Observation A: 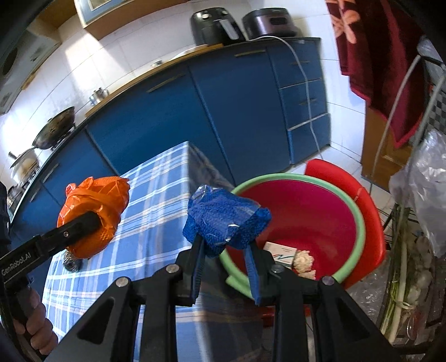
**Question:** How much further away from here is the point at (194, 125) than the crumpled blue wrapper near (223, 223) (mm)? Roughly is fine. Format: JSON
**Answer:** {"result_mm": 560}

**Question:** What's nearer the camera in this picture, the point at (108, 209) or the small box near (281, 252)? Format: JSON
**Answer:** {"result": "point at (108, 209)"}

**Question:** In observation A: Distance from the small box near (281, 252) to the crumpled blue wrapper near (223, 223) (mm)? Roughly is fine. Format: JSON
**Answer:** {"result_mm": 372}

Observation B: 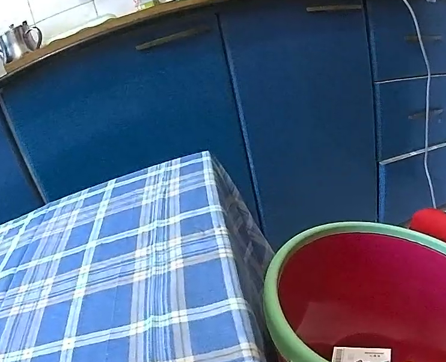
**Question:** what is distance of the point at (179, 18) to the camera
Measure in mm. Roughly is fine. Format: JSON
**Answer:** {"result_mm": 701}

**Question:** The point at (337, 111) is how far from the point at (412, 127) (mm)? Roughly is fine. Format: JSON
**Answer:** {"result_mm": 283}

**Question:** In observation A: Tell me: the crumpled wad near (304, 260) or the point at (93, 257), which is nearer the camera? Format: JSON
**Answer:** {"result": "point at (93, 257)"}

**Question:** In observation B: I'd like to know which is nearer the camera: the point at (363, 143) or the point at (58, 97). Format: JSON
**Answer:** {"result": "point at (58, 97)"}

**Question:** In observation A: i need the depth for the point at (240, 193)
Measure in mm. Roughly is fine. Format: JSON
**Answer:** {"result_mm": 323}

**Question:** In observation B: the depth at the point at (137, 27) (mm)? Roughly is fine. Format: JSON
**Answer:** {"result_mm": 680}

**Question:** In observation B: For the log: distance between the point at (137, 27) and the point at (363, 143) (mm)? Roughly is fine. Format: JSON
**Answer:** {"result_mm": 645}

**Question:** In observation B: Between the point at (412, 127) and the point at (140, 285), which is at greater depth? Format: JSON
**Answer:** {"result": "point at (412, 127)"}

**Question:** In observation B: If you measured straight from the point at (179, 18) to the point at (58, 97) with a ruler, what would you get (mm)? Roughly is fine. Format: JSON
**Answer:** {"result_mm": 284}

